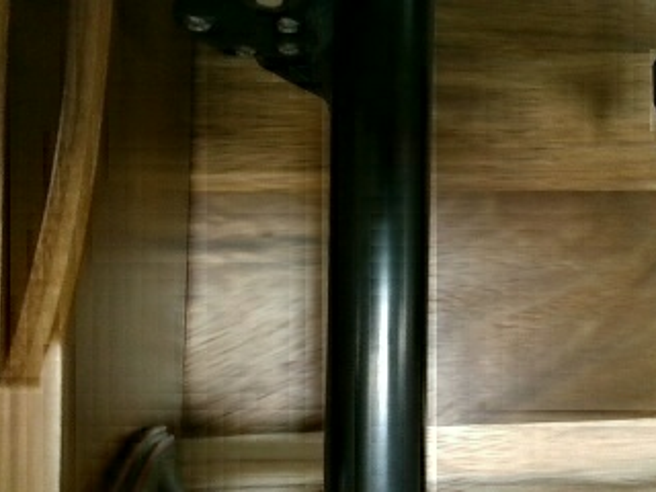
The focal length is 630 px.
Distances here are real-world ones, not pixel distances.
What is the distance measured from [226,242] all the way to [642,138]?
0.444ft

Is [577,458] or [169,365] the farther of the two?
[577,458]

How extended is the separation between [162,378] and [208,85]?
8.6 cm

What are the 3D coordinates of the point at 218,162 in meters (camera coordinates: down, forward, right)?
(-0.025, 0.191, -0.033)

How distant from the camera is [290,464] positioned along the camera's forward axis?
189 mm

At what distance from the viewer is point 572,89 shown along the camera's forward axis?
0.197m

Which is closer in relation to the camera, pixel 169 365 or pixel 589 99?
pixel 169 365

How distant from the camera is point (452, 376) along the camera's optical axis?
192 millimetres

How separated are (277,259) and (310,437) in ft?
0.177

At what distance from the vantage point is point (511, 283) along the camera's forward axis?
0.194 metres

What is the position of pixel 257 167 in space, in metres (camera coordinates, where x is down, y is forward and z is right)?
(-0.024, 0.191, -0.021)

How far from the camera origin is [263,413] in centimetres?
18.9

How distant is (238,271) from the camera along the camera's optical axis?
0.190m

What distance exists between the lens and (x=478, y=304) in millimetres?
193

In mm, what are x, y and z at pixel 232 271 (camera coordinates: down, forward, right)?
(8, 190, -28)

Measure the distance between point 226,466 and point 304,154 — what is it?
0.311 feet

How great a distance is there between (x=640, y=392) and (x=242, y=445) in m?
0.124

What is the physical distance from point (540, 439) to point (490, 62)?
0.119m

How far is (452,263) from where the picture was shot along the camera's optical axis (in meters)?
0.193

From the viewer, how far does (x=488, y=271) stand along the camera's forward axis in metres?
0.193
